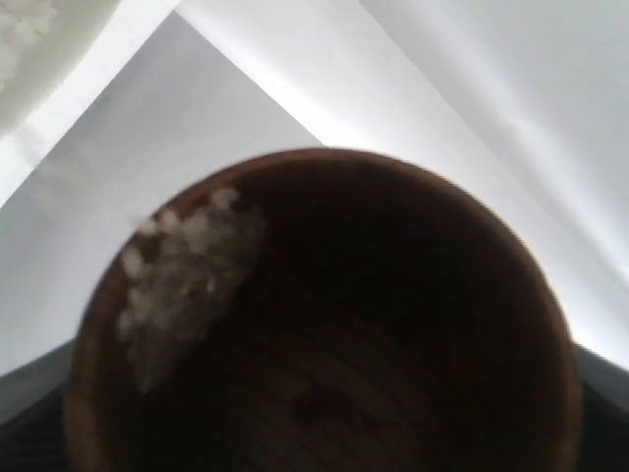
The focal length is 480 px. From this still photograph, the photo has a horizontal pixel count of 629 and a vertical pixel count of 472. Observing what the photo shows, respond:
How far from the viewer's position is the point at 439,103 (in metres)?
0.306

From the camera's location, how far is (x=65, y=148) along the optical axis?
329 mm

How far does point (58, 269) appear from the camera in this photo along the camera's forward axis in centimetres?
33.4

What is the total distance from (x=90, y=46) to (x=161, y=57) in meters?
0.208

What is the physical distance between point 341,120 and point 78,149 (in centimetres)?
17.9

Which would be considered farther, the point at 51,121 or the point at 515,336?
the point at 51,121

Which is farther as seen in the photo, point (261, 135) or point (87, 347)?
point (261, 135)

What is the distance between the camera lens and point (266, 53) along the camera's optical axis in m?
0.293

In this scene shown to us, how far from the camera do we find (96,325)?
0.232ft

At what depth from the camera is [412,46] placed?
30.2 cm

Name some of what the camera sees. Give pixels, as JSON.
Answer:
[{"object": "cup", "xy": [393, 325]}]

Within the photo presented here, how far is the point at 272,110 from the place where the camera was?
0.333 meters

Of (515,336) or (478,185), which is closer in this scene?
(515,336)

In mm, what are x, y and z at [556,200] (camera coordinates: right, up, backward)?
(161, 11, -324)

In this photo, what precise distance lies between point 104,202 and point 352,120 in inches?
6.96

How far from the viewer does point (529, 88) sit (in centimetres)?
31.0

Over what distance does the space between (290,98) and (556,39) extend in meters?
0.172

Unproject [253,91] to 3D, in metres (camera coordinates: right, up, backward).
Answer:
(-0.041, 0.085, -0.331)
